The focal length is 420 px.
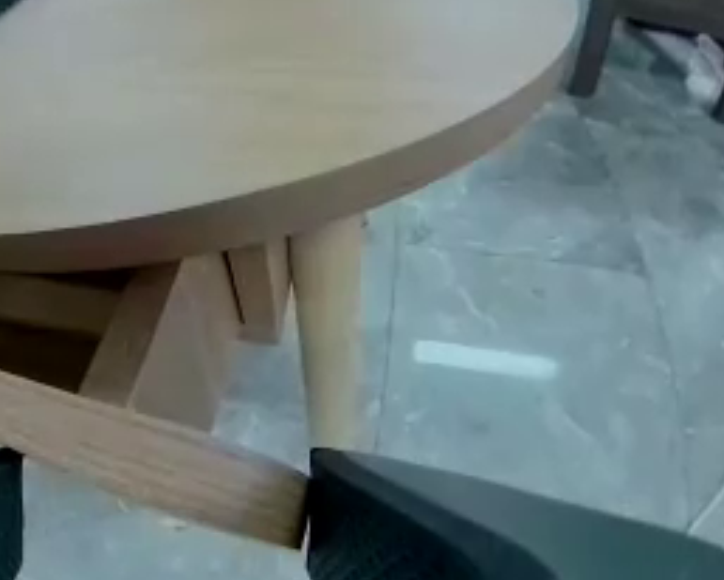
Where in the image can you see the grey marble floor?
(584,291)

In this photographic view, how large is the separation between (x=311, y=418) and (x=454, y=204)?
0.507 meters

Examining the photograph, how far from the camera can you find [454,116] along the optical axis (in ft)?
0.318

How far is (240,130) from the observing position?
0.091m

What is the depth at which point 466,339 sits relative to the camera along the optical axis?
0.586 m

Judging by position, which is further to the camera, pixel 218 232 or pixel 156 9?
pixel 156 9

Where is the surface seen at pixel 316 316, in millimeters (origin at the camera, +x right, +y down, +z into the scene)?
(-22, 14, 223)

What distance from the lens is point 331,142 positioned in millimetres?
89

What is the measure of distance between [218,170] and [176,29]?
9.4cm

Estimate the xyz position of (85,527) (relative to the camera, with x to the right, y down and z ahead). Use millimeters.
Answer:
(-282, 290, 384)

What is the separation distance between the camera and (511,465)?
50.0 cm

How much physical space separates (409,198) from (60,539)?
69.8 cm

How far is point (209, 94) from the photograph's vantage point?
101mm

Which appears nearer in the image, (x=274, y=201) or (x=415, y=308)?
(x=274, y=201)

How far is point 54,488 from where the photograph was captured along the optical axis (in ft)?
1.310

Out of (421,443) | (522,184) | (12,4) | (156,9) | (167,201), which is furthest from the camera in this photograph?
(522,184)

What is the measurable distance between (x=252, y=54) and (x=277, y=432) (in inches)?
17.64

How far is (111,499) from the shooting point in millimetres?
409
